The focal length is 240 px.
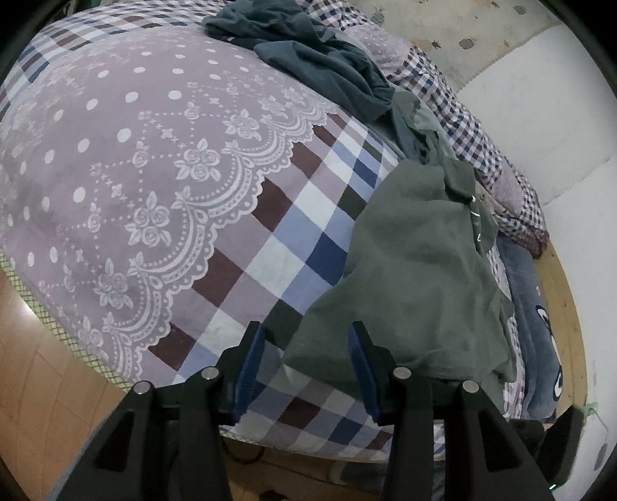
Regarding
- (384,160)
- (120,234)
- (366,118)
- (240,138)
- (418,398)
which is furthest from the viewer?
(366,118)

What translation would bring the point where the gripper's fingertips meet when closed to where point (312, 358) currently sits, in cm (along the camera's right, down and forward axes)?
(0.5, 1.8, 0.1)

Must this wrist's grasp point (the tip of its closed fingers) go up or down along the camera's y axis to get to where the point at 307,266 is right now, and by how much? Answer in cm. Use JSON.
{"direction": "up", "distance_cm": 3.6}

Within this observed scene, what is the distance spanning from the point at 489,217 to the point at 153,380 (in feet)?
2.074

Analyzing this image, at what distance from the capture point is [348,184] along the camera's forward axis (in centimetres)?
16.8

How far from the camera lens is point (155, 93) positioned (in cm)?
9.7

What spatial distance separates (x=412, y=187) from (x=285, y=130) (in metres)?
0.130

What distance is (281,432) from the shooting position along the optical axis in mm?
139

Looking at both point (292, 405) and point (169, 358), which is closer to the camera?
point (169, 358)

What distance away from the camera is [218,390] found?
0.071m

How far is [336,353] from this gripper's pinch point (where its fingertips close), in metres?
0.025

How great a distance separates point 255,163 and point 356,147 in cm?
12.0

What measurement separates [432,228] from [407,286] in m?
0.069

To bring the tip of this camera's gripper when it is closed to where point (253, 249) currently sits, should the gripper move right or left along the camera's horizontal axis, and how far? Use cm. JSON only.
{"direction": "left", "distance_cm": 2.7}

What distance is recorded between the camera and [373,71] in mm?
238

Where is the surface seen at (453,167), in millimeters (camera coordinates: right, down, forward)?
(289, -194, 361)

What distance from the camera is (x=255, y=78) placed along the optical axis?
0.494ft

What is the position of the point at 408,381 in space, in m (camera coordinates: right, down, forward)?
(0.036, 0.039, 0.069)

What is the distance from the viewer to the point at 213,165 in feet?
0.372

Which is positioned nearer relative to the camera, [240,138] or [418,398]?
[418,398]

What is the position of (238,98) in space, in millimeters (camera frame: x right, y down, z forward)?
(-46, -119, 131)

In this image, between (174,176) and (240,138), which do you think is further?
(240,138)

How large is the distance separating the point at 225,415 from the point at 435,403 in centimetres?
7.1

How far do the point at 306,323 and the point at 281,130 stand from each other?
13.0 cm

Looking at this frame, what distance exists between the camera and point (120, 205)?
0.302ft

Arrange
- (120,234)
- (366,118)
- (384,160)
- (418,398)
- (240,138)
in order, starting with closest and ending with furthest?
(418,398) → (120,234) → (240,138) → (384,160) → (366,118)

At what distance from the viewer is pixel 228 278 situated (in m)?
0.121
